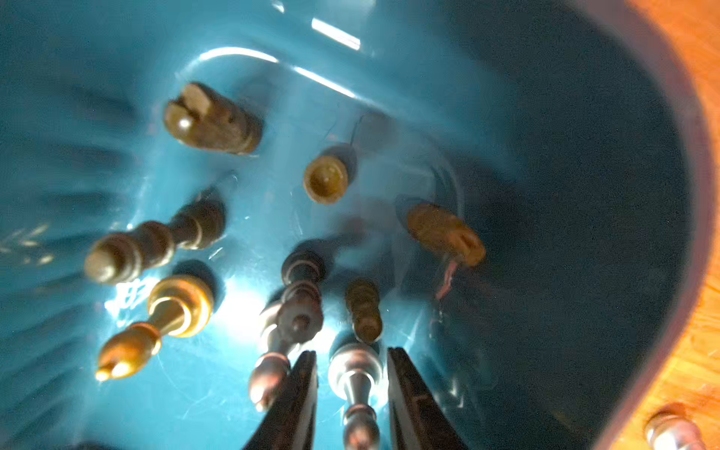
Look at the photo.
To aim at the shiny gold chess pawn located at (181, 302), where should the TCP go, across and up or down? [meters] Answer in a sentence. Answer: Move 0.068 m left and 0.016 m up.
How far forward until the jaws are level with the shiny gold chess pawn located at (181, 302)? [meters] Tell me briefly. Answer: Roughly 0.012 m ahead of the tips.
